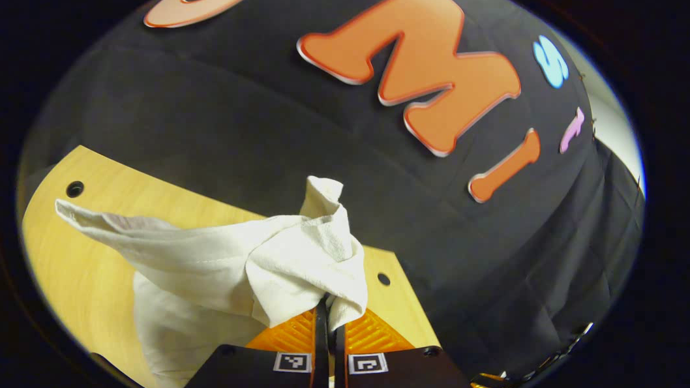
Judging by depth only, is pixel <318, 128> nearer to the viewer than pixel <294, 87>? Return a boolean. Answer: false
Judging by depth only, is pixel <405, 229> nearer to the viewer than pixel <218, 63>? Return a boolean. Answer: false
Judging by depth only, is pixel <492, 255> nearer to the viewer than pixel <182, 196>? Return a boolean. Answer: false
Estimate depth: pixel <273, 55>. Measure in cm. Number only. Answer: 16.9
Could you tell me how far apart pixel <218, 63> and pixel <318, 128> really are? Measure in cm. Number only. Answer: 15.8
